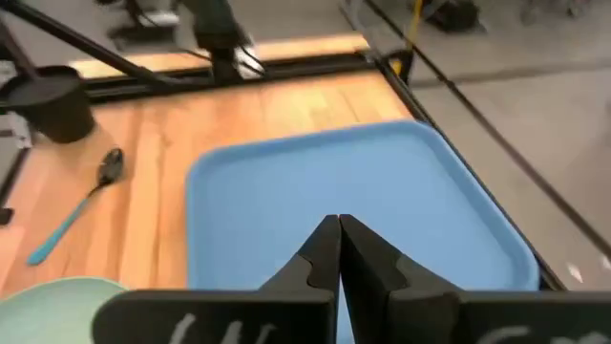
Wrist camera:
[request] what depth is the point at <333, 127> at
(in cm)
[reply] 60.1 cm
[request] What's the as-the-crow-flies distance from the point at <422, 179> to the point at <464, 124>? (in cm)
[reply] 170.5 cm
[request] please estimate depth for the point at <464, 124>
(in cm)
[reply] 197.6 cm
